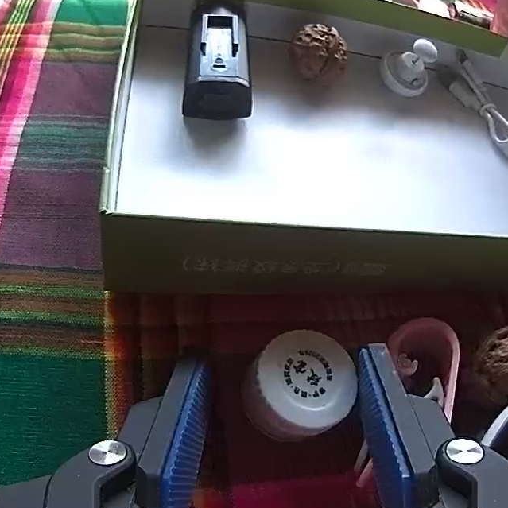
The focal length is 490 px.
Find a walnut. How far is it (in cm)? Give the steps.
Position in the image: (321, 57)
Edge pixels: (291, 45), (347, 61)
Size in the image = sqrt((347 - 291)^2 + (61 - 45)^2) = 58 px
Real size ≈ 2.5 cm
Depth = focal length * real size / size in the image = 490 * 2.5 / 58 = 21.1 cm
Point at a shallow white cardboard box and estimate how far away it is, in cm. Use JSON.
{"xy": [343, 186], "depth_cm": 18.4}
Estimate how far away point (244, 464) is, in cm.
11.7
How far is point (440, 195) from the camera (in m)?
0.20
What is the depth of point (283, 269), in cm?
13.4
